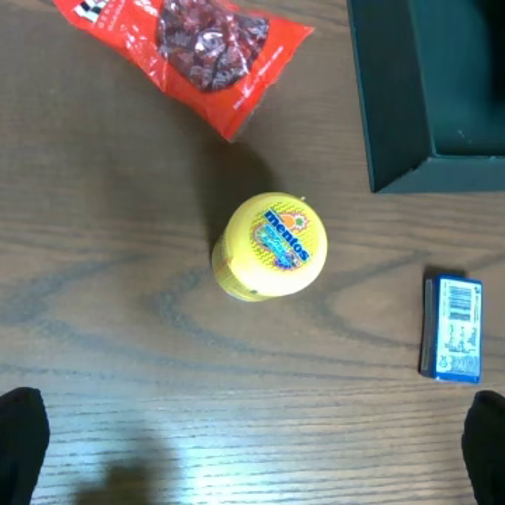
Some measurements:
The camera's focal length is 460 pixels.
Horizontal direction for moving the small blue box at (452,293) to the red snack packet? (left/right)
Left.
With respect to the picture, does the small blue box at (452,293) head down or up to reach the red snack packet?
Up.
